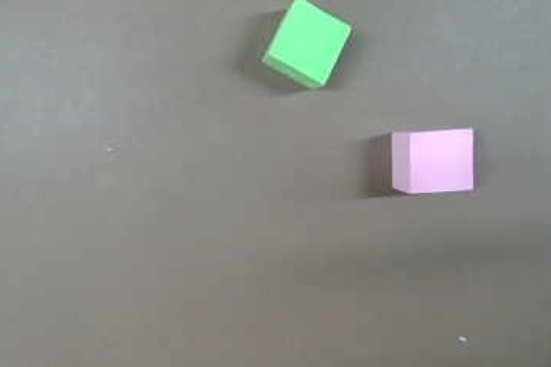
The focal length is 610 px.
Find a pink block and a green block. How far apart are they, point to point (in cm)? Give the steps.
Pink block: pixel (431, 160), depth ≈ 57.7 cm
Green block: pixel (310, 36), depth ≈ 55.9 cm
Offset in the image plane ≈ 16.5 cm
Depth offset = 57.7 − 55.9 = 1.8 cm
Straight-line distance = √(offset in the image plane² + depth offset²) = √(16.5² + 1.8²) = 16.6 cm
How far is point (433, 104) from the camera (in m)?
0.631
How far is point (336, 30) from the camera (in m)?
0.560
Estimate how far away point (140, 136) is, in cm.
62.8
